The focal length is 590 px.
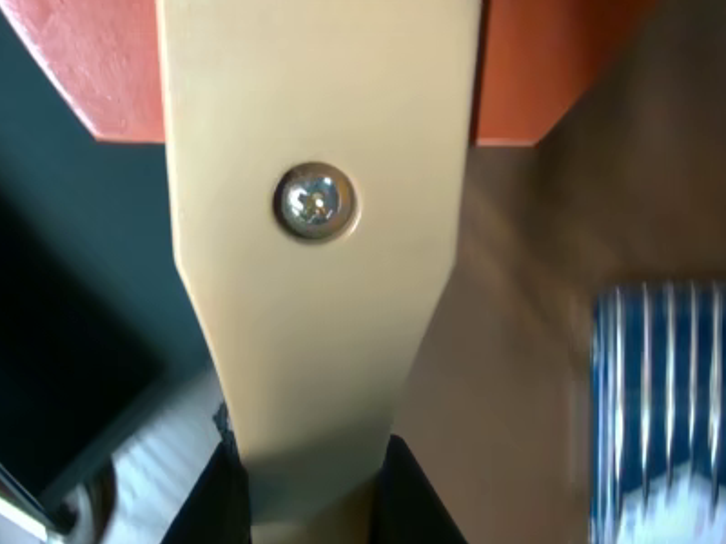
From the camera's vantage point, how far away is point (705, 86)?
10.55 inches

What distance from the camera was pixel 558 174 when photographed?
0.875 ft

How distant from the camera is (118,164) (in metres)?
0.254

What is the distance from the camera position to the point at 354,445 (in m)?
0.077

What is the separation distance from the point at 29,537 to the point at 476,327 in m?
0.232

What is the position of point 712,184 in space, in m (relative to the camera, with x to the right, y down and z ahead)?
(0.150, -0.038, 0.271)

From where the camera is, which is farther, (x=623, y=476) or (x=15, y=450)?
(x=623, y=476)

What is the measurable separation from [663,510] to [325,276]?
0.891 ft

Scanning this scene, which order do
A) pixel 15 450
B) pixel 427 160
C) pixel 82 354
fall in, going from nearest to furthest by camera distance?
pixel 427 160 < pixel 15 450 < pixel 82 354

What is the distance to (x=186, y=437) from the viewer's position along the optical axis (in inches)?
10.44

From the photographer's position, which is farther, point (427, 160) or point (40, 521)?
point (40, 521)

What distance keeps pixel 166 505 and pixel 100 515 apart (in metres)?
0.032

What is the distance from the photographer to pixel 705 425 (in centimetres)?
27.5

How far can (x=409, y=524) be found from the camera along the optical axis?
6.9 centimetres

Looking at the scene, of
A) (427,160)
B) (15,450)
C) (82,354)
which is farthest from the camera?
(82,354)

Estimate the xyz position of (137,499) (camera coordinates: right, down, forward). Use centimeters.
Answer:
(-10.6, 10.7, 26.6)

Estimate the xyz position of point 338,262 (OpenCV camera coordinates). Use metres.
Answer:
(-0.003, -0.001, 0.067)

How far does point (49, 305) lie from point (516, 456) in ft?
0.731

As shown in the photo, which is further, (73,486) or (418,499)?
(73,486)

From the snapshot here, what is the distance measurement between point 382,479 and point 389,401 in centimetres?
1.3

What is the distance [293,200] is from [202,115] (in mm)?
13

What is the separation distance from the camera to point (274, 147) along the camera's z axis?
62 millimetres

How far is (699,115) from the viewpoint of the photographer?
0.881 feet
